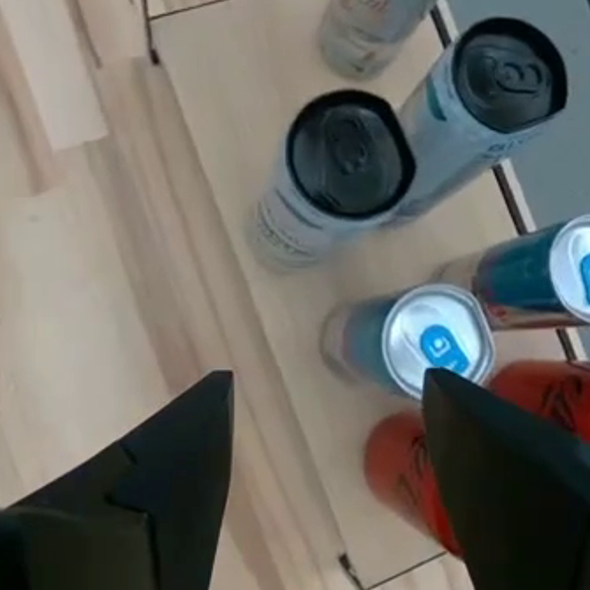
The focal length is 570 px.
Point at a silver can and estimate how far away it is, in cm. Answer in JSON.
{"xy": [342, 177], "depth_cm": 23.2}
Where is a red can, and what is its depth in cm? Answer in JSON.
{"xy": [397, 458], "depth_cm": 31.8}
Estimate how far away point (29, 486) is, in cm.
38.3
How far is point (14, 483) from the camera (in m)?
0.382
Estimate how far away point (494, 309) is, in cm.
31.9
